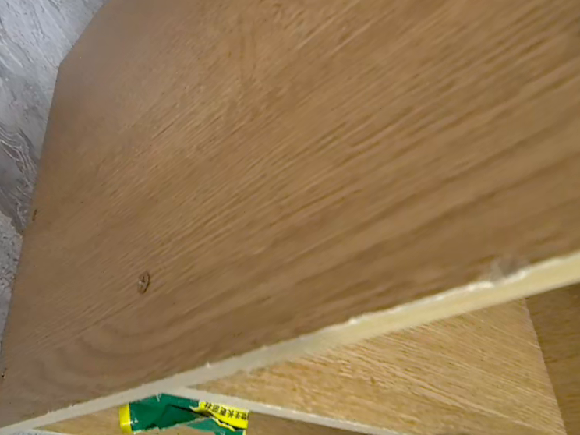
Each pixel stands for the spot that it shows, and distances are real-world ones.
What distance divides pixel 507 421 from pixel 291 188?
0.240m

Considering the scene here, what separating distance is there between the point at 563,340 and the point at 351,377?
195 millimetres

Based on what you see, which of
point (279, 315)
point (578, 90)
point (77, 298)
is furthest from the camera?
point (77, 298)

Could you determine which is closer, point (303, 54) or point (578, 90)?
point (578, 90)

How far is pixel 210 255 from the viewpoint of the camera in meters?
0.170

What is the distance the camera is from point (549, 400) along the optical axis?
1.231 ft

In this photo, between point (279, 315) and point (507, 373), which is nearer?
point (279, 315)

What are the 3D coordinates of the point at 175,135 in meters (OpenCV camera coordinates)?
(-0.048, -0.032, 0.210)

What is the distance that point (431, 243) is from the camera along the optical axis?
118mm

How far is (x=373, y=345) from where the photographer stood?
0.266 metres

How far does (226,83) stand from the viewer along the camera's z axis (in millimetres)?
193

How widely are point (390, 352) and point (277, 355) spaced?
13.7cm

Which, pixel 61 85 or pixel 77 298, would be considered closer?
pixel 77 298

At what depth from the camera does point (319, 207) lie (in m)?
0.142

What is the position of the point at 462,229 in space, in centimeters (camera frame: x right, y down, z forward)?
(3.2, 0.2, 11.4)

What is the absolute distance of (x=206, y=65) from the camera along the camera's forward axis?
0.208 m

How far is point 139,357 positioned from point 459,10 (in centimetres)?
14.1

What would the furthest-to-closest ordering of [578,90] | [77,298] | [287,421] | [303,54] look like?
[287,421]
[77,298]
[303,54]
[578,90]

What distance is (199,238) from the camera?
17.8 centimetres

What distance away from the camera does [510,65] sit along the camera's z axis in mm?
115

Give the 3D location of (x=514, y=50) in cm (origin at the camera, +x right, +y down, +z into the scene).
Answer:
(4.4, -3.2, 11.6)

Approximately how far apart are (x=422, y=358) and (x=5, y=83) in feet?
1.050

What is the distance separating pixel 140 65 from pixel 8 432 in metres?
0.192
